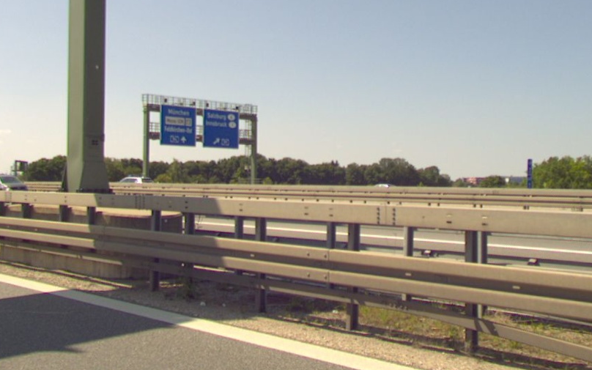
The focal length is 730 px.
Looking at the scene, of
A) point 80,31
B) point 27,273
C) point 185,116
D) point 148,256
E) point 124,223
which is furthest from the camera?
point 185,116

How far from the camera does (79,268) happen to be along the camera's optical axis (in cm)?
1099

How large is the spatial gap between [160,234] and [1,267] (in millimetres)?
4803

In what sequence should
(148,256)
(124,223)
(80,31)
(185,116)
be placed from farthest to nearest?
1. (185,116)
2. (80,31)
3. (124,223)
4. (148,256)

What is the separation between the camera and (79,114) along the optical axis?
12.0m

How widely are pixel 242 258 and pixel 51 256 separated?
206 inches

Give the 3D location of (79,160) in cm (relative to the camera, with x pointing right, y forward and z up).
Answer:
(-362, 1205, 39)

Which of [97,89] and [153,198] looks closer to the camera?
[153,198]

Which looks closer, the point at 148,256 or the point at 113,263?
the point at 148,256

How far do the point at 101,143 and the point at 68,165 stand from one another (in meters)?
0.66

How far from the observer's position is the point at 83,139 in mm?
12007

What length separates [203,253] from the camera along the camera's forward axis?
8.09 meters

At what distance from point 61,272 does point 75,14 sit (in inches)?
164

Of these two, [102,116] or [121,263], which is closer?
[121,263]

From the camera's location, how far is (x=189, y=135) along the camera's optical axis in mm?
79532

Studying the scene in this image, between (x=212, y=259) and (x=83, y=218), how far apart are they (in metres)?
3.80

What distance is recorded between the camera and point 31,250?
38.6 ft

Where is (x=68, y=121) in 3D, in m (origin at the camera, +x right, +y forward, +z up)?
(-3.87, 12.24, 1.05)

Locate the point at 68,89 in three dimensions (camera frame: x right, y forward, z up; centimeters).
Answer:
(-387, 1222, 156)

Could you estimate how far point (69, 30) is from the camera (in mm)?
12319

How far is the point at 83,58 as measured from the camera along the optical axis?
1193cm

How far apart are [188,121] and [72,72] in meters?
68.0

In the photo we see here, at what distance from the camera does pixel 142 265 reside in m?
9.51
